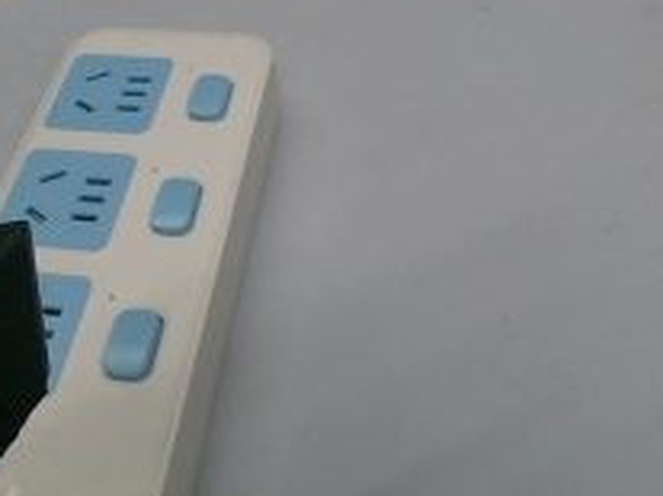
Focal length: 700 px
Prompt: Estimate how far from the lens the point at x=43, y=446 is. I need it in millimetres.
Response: 156 mm

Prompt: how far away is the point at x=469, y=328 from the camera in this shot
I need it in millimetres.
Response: 198 mm

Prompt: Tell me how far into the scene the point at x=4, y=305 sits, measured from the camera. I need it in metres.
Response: 0.081 m

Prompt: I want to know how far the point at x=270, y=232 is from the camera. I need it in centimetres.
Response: 22.0 cm

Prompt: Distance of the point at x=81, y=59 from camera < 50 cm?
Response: yes

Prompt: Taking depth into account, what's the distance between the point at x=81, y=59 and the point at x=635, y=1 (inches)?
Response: 8.2 in

